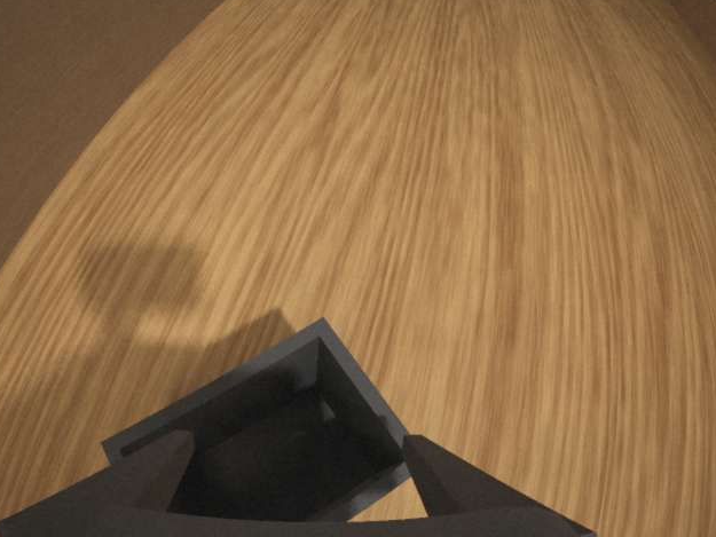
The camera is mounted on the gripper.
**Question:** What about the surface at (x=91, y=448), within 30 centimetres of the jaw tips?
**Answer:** Yep.

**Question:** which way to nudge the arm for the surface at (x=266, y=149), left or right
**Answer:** Should be left.

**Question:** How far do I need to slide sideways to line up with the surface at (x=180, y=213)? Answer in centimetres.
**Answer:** About 8.9 centimetres to the left, I think.

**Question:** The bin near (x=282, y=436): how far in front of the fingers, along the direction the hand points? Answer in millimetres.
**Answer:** About 97 millimetres along the axis.

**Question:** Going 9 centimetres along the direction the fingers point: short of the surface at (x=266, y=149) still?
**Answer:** Yep.

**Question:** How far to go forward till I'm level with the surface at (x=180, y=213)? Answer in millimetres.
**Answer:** Roughly 185 millimetres ahead of the tips.

